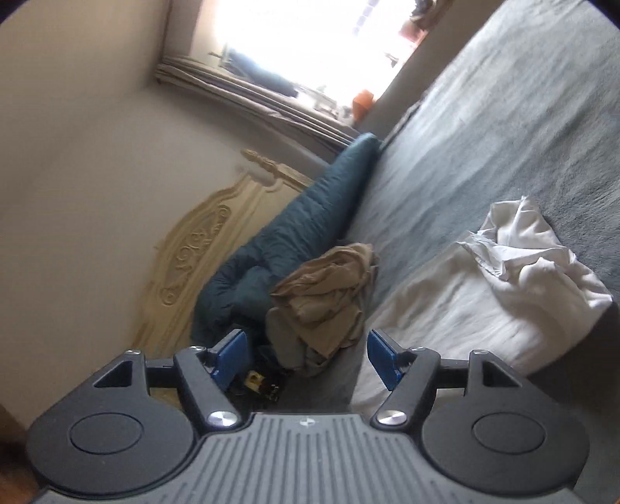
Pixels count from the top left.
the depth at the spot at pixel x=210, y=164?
That's 1.91m.
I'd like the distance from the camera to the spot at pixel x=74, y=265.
1.28m.
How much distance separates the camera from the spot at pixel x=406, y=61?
I'd estimate 1.54m.
